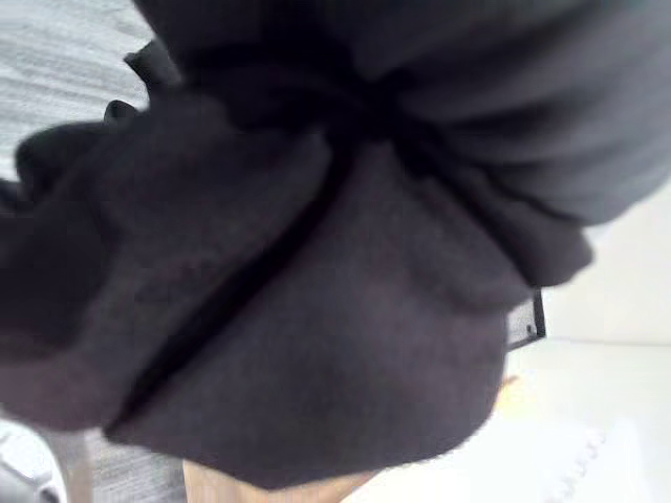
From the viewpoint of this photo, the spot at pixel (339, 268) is 7 cm away.
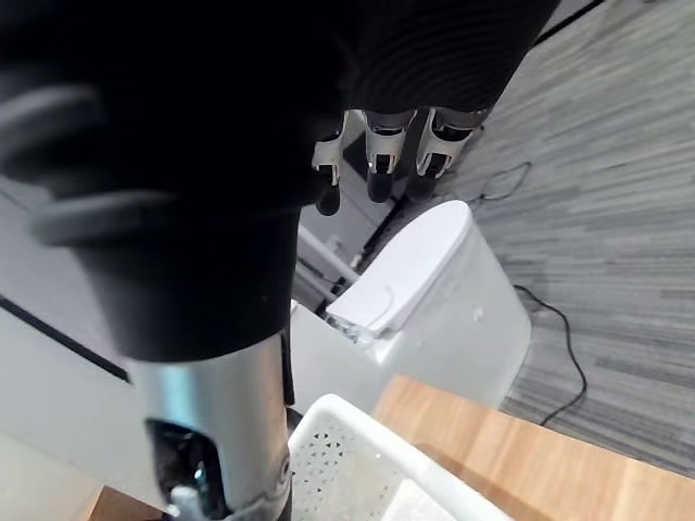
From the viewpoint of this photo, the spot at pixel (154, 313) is 7 cm away.
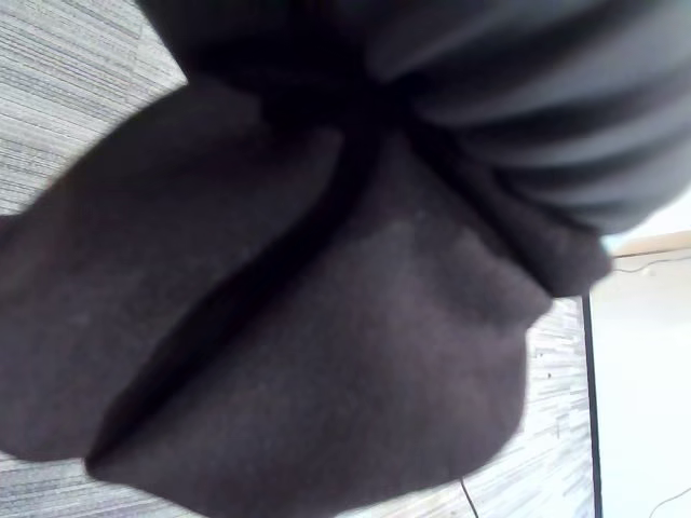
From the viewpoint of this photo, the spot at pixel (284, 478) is 6 cm away.
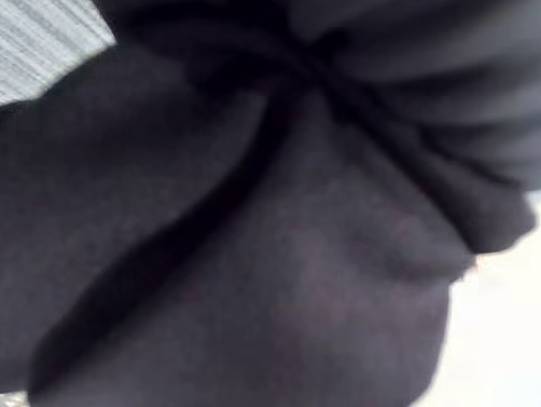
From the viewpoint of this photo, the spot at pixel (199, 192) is 7 cm away.
